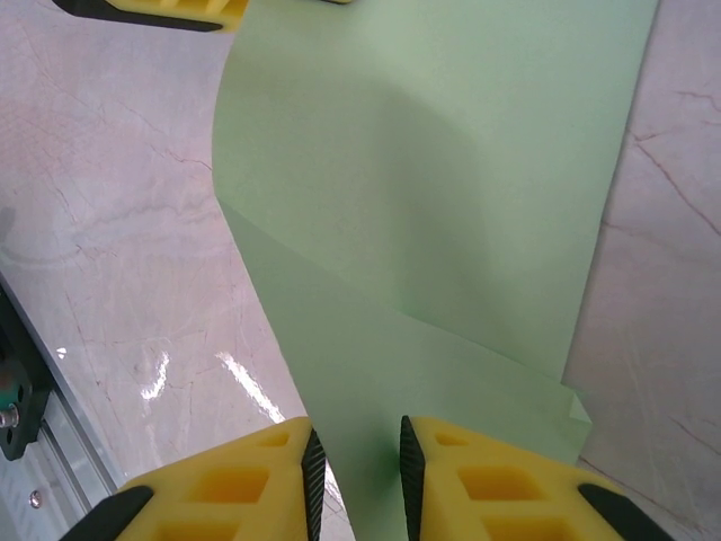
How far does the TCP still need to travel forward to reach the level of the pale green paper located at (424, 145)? ~1.7 inches
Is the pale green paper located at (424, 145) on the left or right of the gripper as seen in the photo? Right
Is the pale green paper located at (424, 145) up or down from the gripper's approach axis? Up
